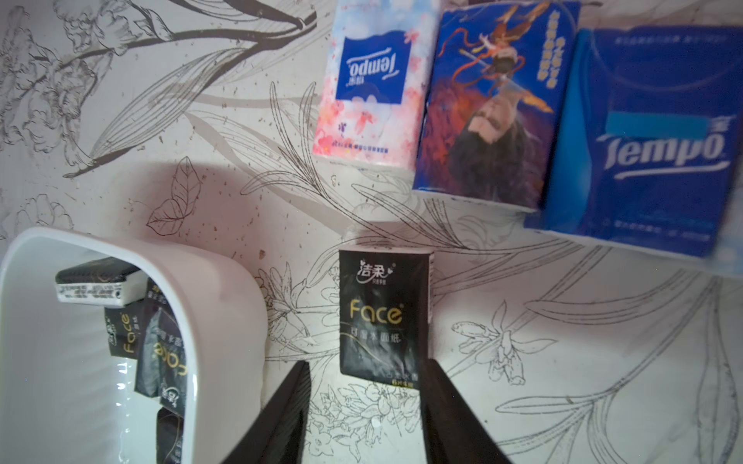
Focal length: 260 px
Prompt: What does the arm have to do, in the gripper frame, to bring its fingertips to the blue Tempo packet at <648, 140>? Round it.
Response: You'd move 0.10 meters to the right, 0.07 meters up and 0.03 meters forward.

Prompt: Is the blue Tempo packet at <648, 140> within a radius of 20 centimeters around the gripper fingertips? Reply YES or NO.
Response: YES.

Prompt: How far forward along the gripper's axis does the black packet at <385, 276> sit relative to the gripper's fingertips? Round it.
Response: 0.04 meters ahead.

